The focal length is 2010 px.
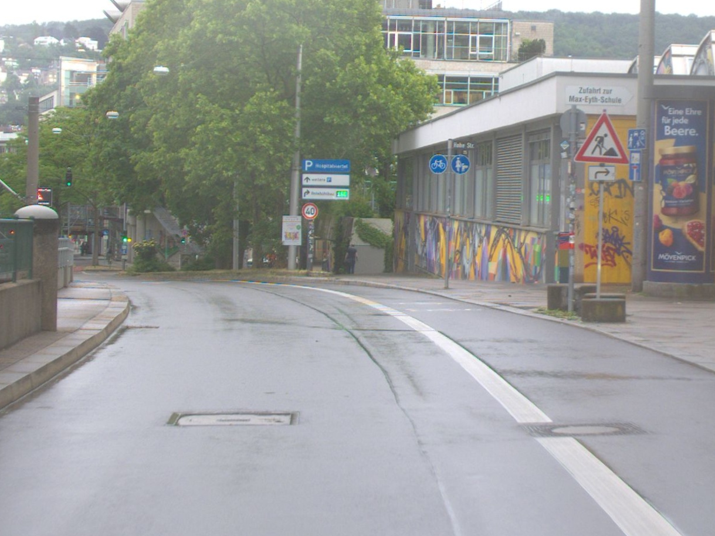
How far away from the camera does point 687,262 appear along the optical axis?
128 feet

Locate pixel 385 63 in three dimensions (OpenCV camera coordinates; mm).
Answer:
(1096, -8034, 79352)

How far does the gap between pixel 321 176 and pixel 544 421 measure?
59038mm

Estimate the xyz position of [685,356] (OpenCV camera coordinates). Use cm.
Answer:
(334, 90, 2036)

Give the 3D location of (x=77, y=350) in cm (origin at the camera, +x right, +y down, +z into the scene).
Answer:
(-269, 79, 1941)

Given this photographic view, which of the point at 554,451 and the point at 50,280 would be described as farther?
the point at 50,280

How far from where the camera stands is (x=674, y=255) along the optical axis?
39.2 metres

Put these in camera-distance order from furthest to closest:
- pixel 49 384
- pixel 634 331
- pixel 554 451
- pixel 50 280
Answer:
pixel 634 331, pixel 50 280, pixel 49 384, pixel 554 451

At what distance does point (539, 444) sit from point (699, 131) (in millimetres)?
26762

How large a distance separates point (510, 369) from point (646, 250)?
81.1ft

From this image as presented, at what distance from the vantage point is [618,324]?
26004 millimetres

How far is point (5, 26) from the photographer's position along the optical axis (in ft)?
65.4

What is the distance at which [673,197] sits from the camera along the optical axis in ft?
129

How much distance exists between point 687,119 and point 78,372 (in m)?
22.4

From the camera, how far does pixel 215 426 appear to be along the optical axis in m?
14.4

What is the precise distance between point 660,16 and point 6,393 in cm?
2786

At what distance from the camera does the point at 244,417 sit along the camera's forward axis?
581 inches

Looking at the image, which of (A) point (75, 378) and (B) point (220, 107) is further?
(B) point (220, 107)

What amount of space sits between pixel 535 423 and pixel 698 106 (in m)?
25.6

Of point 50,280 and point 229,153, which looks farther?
point 229,153

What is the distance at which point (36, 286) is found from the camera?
20.7 metres

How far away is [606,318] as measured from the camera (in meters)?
27.2

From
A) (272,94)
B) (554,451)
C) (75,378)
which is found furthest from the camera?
(272,94)
